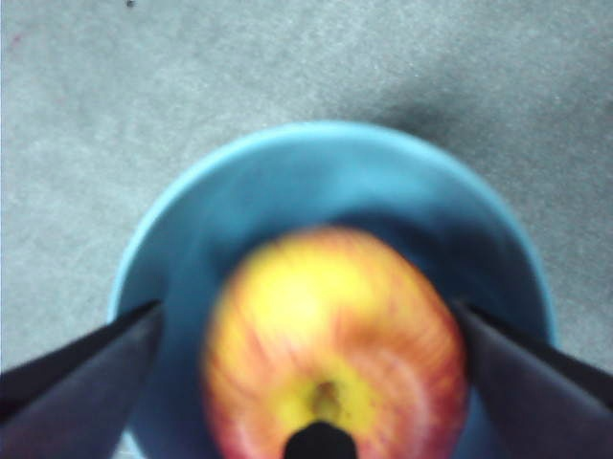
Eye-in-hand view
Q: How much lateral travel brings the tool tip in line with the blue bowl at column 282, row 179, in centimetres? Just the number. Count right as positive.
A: -1.0
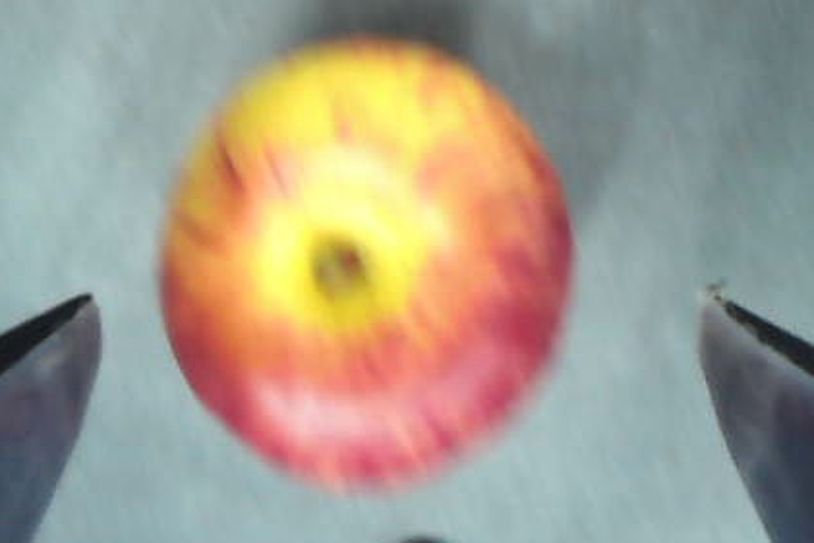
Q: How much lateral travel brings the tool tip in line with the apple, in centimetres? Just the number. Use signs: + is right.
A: -0.7
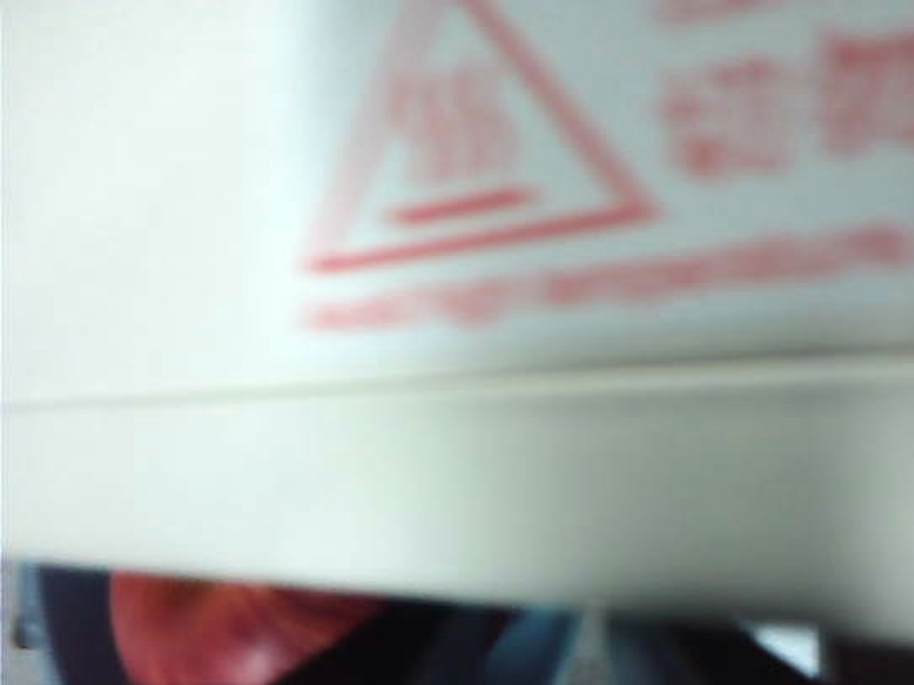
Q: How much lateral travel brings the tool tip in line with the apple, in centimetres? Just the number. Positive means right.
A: -7.1
